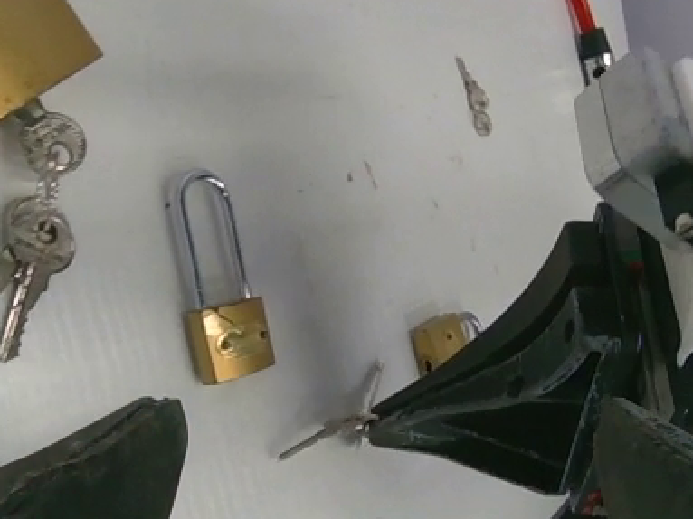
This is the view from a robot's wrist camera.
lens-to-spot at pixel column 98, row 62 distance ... 0.236 m
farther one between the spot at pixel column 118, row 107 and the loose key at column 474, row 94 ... The loose key at column 474, row 94
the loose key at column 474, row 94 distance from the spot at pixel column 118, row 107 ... 0.252 m
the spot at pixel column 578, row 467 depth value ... 0.245 m
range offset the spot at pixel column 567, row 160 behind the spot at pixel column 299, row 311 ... 0.254 m
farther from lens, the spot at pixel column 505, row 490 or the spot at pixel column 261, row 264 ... The spot at pixel column 505, row 490
